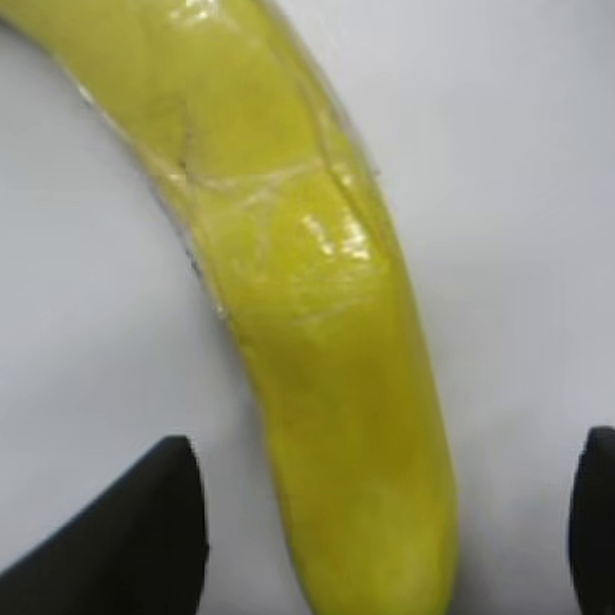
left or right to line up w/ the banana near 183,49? The side of the gripper that the banana near 183,49 is on is the left.
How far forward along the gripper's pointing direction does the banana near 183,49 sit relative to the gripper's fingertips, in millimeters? The gripper's remaining advance to be level with the banana near 183,49 is 36mm.
